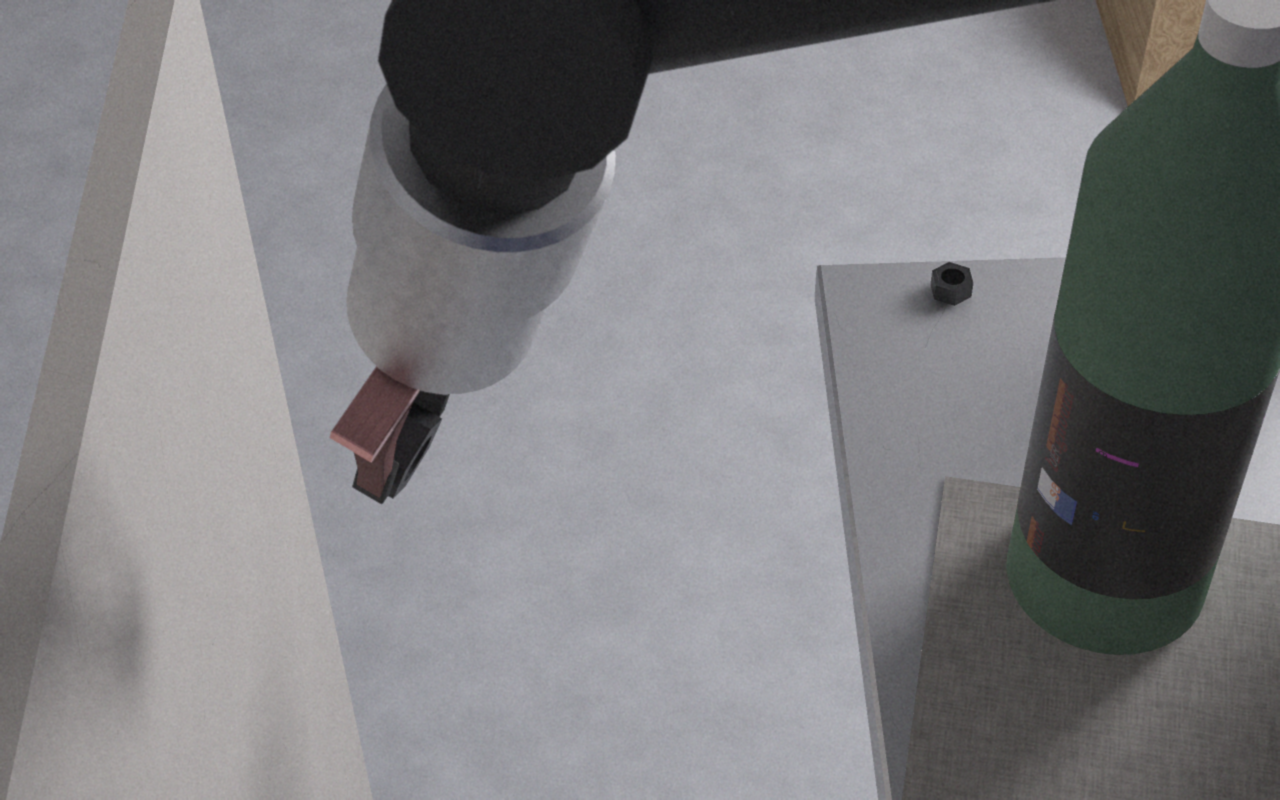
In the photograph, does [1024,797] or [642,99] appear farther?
[642,99]

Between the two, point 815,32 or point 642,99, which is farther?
point 642,99

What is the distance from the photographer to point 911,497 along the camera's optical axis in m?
0.924

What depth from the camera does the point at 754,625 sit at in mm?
1976

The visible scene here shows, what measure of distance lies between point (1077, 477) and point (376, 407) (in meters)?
0.298

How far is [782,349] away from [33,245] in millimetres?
898

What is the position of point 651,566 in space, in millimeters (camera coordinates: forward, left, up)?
(2028, -12, -169)

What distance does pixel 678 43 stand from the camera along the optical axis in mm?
498

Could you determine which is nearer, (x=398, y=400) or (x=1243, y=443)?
(x=398, y=400)

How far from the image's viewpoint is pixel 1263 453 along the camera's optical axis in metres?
0.939

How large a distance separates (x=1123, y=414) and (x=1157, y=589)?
10.7 cm

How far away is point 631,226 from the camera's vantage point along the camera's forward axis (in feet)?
7.781

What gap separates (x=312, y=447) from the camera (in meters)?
2.143

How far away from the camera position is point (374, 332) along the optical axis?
0.640m

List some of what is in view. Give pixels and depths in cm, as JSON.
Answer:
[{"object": "bottle", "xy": [1158, 348], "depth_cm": 72.4}]

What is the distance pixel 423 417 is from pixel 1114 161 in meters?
0.273

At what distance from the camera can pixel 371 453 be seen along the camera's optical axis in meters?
0.644

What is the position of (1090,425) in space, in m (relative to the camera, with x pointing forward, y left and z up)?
(0.771, -0.174, -0.010)
